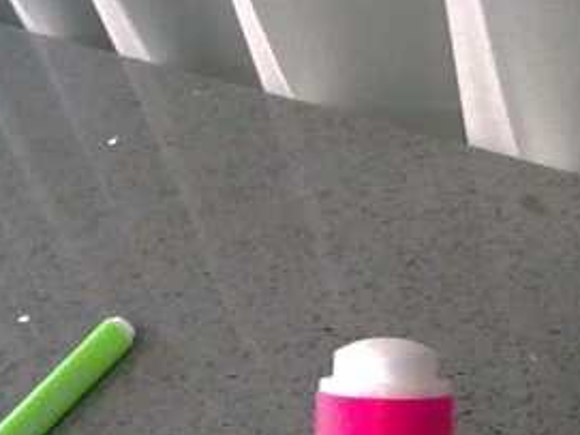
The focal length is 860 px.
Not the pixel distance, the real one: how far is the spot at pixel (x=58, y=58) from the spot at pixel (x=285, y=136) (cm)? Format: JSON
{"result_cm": 26.4}

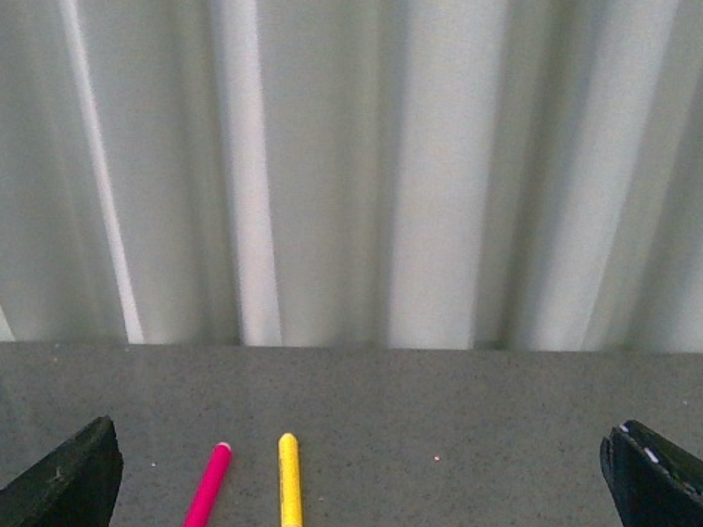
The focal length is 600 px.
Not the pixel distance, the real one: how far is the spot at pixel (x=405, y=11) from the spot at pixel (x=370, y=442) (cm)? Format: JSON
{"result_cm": 37.0}

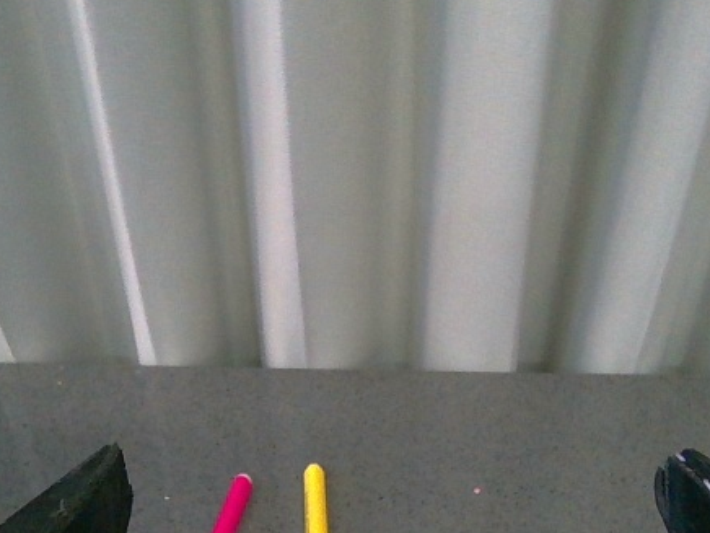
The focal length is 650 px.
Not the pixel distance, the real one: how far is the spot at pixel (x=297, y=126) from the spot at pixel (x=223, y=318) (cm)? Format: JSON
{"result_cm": 24.2}

